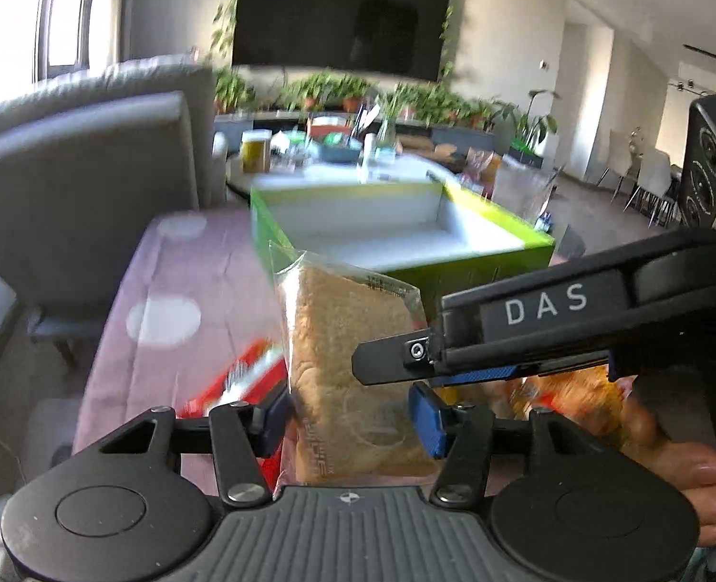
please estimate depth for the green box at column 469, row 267 Somewhere near 31.0 cm.
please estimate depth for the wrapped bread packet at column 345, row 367 Somewhere near 13.4 cm.
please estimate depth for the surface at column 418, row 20 Somewhere near 219.2 cm.
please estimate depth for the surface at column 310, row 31 Somewhere near 205.6 cm.
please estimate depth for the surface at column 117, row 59 Somewhere near 148.3 cm.
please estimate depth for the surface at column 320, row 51 Somewhere near 218.1 cm.
